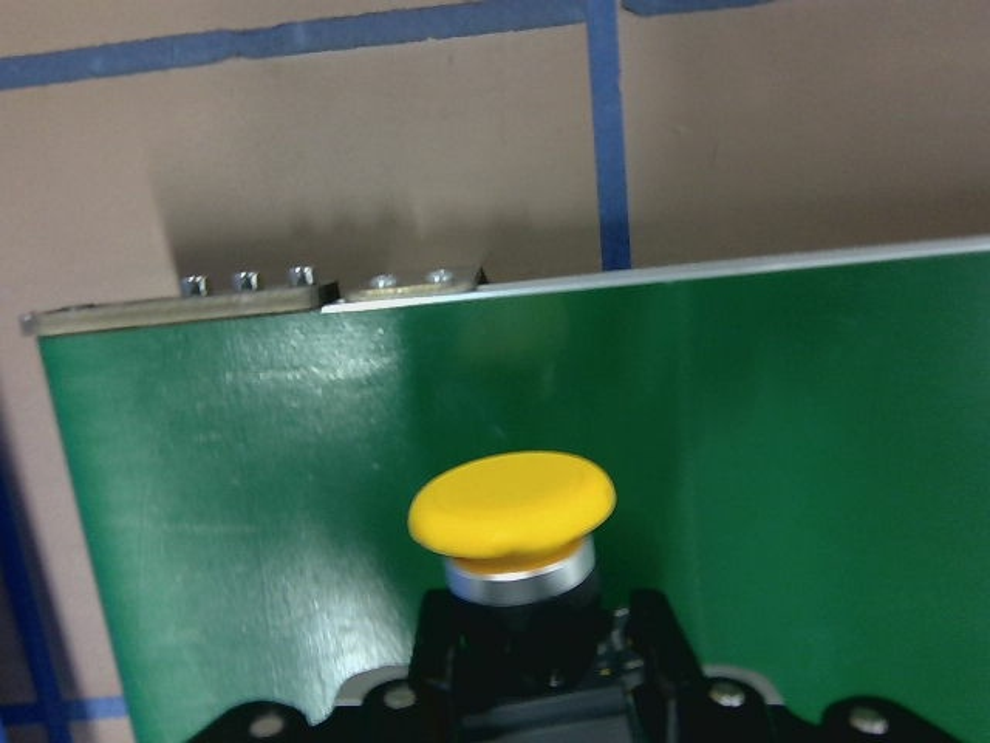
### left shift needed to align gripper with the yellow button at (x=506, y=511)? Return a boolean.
True

